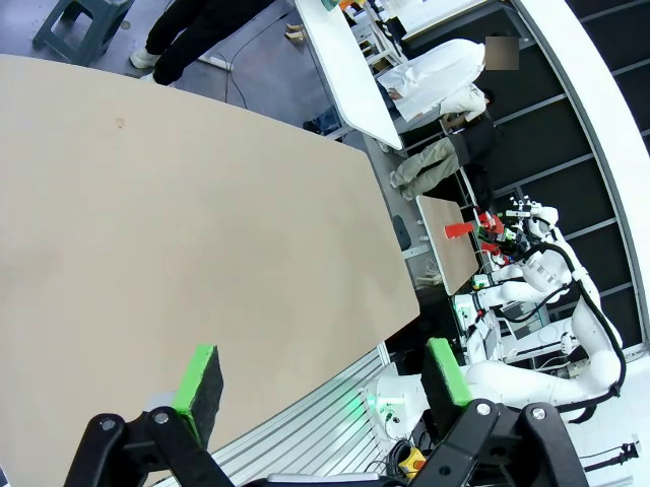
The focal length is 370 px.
Q: From where this photo was taken, how far away is the spot at [294, 154]?
A: Approx. 85.5 cm
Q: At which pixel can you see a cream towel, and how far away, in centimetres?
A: No cream towel in view
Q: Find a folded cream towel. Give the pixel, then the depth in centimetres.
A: Not found
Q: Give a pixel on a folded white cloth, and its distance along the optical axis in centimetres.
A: Not visible
Q: Locate a beige worktop with one point.
A: [183, 203]
